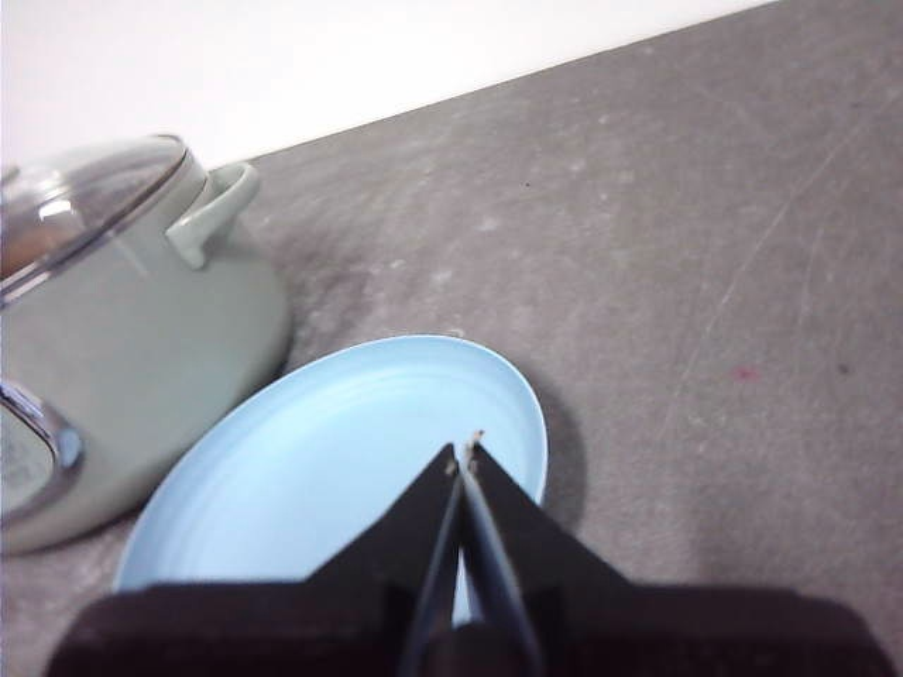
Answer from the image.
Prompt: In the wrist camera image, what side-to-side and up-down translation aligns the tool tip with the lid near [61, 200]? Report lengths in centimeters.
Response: Left 26.4 cm, up 0.3 cm.

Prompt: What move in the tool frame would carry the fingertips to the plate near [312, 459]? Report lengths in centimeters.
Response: Left 7.7 cm, down 10.5 cm, forward 16.7 cm.

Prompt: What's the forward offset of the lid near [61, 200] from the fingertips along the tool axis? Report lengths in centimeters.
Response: 31.0 cm.

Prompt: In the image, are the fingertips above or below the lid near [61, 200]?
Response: Below.

